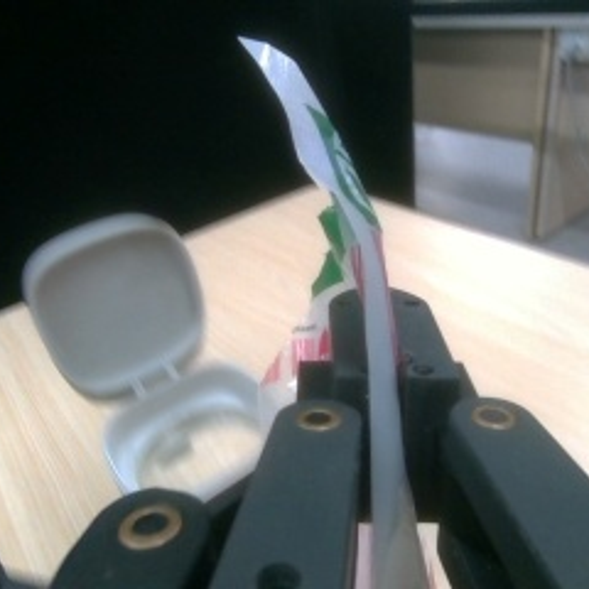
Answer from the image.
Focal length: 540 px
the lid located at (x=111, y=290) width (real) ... 7.2 centimeters
